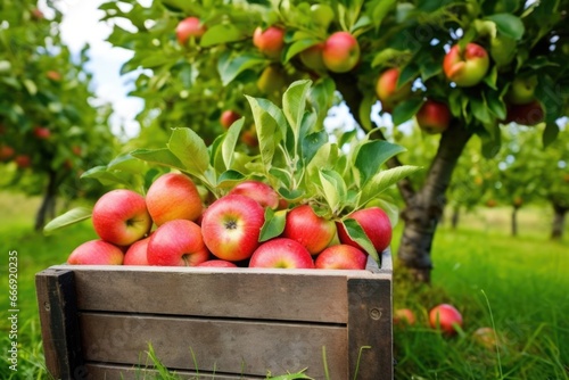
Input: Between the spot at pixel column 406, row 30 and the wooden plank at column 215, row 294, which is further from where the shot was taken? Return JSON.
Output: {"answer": "spot at pixel column 406, row 30"}
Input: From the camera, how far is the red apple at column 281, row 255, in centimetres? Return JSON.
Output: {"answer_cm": 86.6}
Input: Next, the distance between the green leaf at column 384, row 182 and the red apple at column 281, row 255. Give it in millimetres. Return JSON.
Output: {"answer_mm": 152}
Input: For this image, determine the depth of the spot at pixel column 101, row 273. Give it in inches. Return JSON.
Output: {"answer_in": 34.5}
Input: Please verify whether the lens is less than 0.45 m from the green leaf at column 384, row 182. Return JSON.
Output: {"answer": false}
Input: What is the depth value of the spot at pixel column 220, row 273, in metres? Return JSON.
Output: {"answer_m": 0.838}
